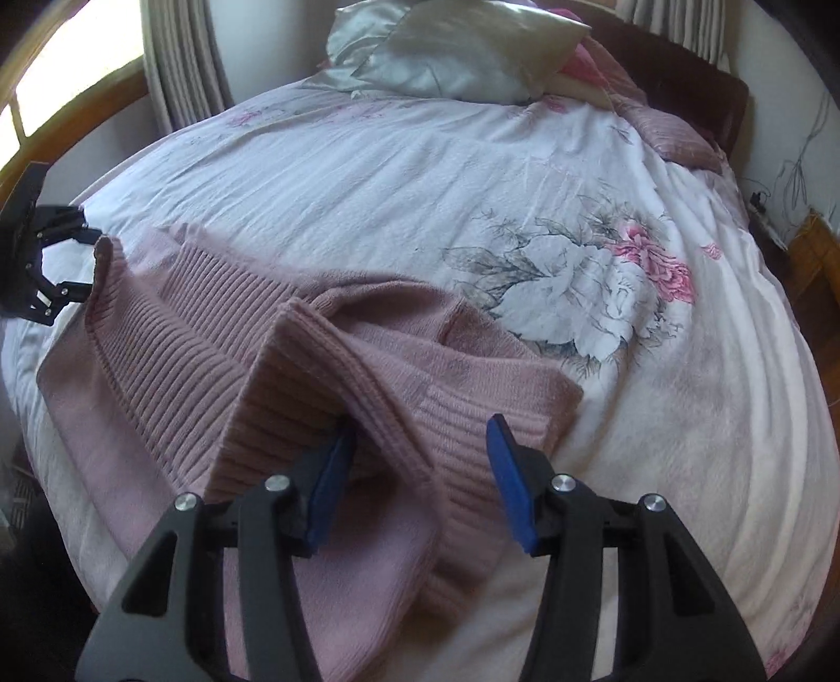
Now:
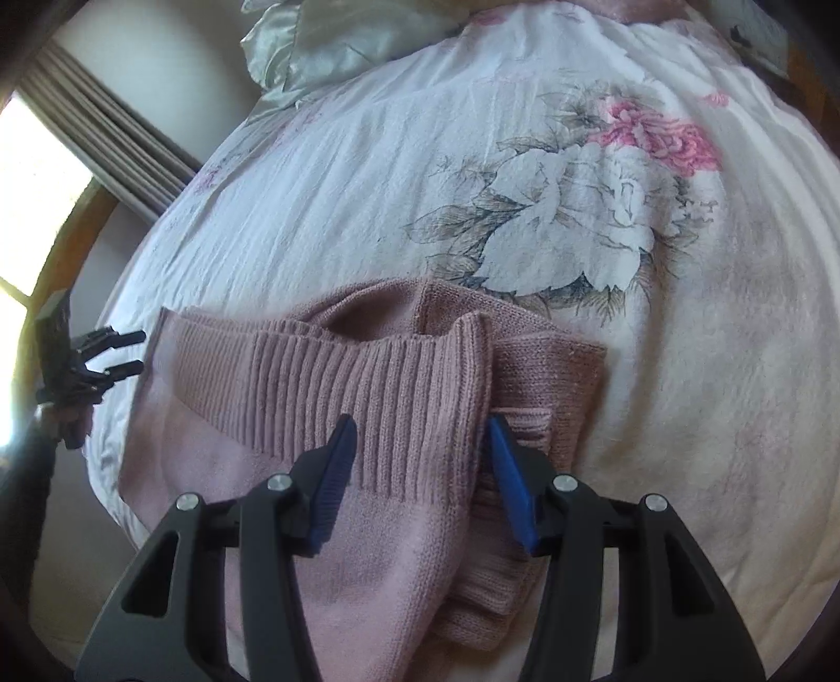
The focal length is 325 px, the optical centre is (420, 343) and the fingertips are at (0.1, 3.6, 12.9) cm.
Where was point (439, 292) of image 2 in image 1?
[469, 310]
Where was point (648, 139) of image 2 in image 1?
[648, 264]
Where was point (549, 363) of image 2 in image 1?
[551, 387]
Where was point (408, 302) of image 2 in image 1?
[441, 308]
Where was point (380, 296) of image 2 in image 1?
[418, 293]
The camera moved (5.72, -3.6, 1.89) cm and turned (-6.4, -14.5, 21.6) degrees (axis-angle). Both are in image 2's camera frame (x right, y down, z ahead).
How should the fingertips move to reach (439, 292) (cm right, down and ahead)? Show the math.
Same point in image 1: (469, 310)
Lens distortion: small
With the camera's turn undone = (469, 310) rotated by (6.4, 14.5, -21.6) degrees = (534, 236)
Shift in x = 534 - 439 = 95 px
Pixels from centre = 534 - 420 = 114 px
Depth = (focal length * move right - pixels from centre * move ahead) / shift = (325 * 5.72 - 114 * 1.89) / 95 = (1859 - 215.46) / 95 = 1643.54 / 95 = 17.3 cm
Right of the camera = (x - centre x) * depth / focal length = (439 - 420) * 17.3 / 325 = 1.0 cm
Down from the camera = (y - centre y) * depth / focal length = (292 - 343) * 17.3 / 325 = -2.7 cm
From the fingertips = (right, down, depth) - fingertips = (1.0, -2.7, 17.3) - (0.1, 3.6, 12.9) = (0.9, -6.3, 4.4) cm
Between the fingers? no
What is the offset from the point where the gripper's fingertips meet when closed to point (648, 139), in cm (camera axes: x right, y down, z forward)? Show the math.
Same point in image 1: (648, 264)
Lens distortion: too large to triangulate
Depth by eye: about 16.1 cm
Right of the camera: about 17.1 cm
Down from the camera: about -15.3 cm
From the fingertips = (right, down, depth) - fingertips = (17.1, -15.3, 16.1) - (0.1, 3.6, 12.9) = (17.0, -18.9, 3.2) cm
Between the fingers? no
